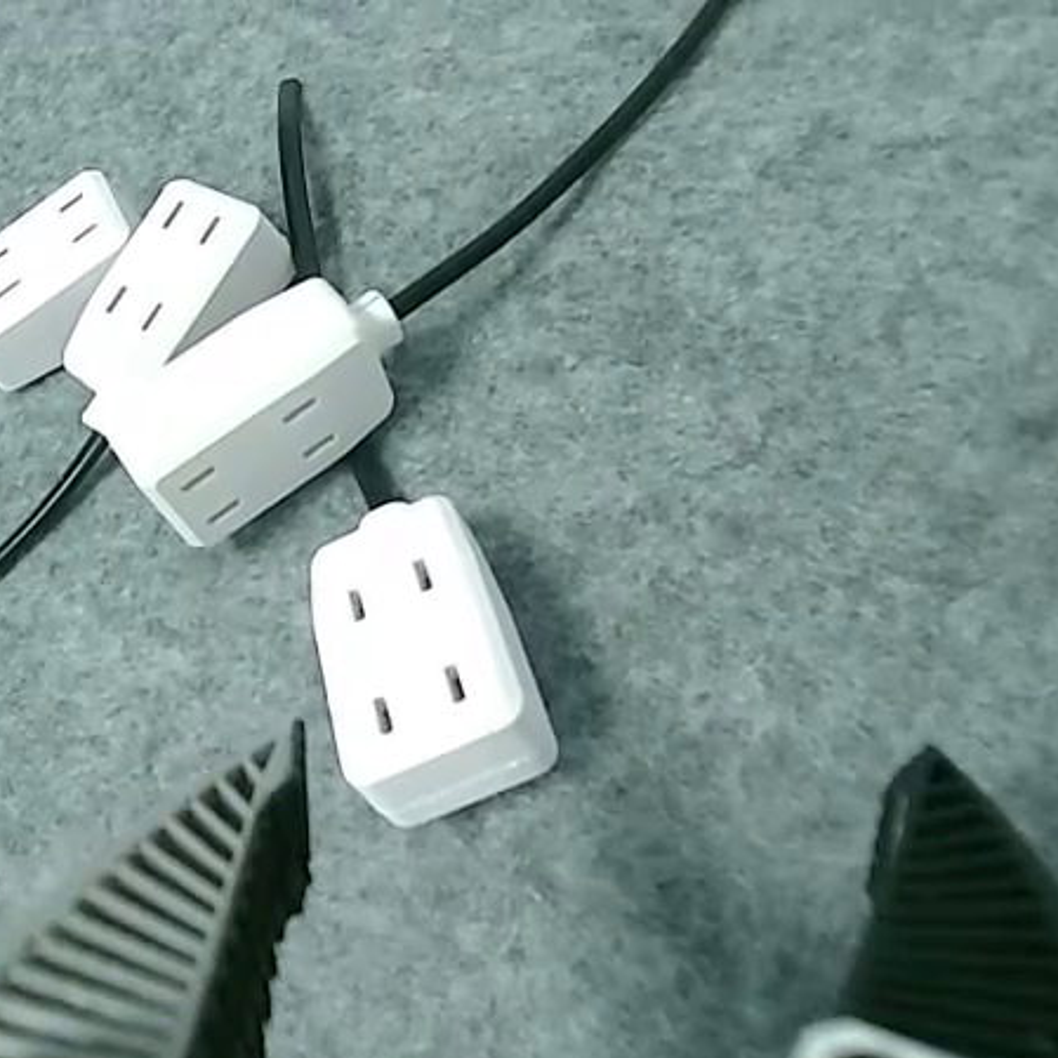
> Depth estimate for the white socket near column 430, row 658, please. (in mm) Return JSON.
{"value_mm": 154}
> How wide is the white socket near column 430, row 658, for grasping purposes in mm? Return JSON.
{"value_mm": 30}
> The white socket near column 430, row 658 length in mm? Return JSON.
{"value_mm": 48}
